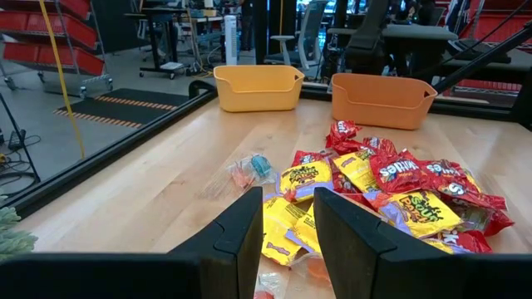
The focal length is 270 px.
(1) Sideways distance, fingertips to the candy at pixel (305, 177)? Round it.
Solution: 4 cm right
(2) Tell me how much farther the gripper must advance to line up with the candy at pixel (305, 177). Round it.
Solution: 22 cm
